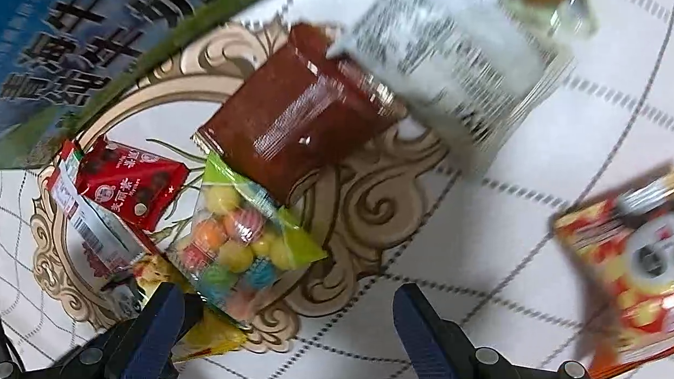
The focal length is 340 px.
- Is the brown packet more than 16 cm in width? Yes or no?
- no
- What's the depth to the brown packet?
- Its depth is about 14.7 cm.
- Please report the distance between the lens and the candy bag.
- Depth: 16.1 cm.
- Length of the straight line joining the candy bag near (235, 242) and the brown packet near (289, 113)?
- About 6.7 cm apart.
